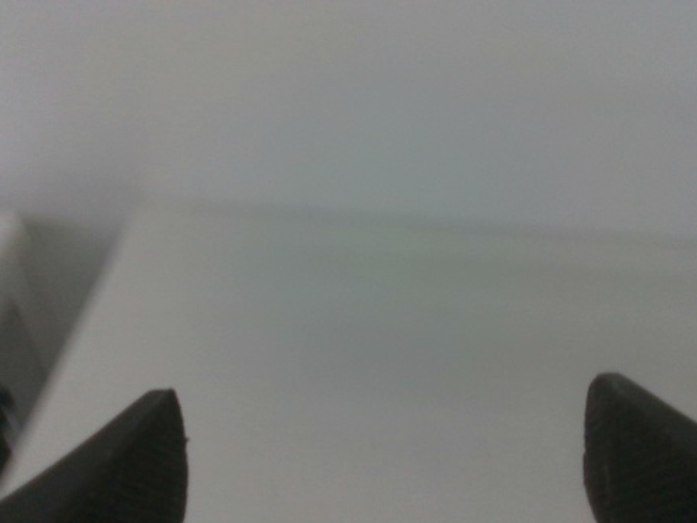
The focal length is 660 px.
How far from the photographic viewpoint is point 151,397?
112 millimetres

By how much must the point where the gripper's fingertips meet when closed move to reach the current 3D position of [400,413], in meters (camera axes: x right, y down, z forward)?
(0.032, 0.086, 0.388)

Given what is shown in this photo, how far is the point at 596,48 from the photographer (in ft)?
1.85

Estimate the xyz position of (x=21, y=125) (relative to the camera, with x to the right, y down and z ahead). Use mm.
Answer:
(-308, -128, 633)

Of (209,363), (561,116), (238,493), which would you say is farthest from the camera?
(561,116)

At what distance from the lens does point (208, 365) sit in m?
0.54

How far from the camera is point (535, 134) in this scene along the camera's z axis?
0.61 meters

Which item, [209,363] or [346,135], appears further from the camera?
[346,135]

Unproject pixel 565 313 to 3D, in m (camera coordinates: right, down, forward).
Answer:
(0.199, 0.047, 0.597)

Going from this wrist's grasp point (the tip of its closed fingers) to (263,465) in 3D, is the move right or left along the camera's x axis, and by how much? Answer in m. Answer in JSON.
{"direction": "left", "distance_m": 0.069}

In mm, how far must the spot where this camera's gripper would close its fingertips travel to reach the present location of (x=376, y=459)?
375

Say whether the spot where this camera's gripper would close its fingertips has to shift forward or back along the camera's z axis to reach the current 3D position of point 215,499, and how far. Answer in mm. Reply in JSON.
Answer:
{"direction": "forward", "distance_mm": 336}

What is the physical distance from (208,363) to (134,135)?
24.0 cm

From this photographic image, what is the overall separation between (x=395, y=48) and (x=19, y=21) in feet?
1.05

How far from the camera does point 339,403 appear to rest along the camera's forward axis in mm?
514

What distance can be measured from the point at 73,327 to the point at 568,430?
1.913 feet

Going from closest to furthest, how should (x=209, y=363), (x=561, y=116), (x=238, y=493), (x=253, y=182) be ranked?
1. (x=238, y=493)
2. (x=209, y=363)
3. (x=561, y=116)
4. (x=253, y=182)

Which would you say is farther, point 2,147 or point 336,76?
point 2,147

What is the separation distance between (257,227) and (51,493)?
0.60 metres

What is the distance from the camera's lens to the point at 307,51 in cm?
57.3

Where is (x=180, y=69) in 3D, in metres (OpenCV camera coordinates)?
(-0.148, -0.170, 0.587)

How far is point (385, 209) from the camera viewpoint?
67.4cm

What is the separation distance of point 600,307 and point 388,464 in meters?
0.26

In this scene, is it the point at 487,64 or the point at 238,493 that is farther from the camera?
the point at 487,64

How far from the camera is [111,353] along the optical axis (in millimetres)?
549

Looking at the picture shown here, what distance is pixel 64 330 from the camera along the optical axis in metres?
0.81

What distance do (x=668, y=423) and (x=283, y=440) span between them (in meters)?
0.42
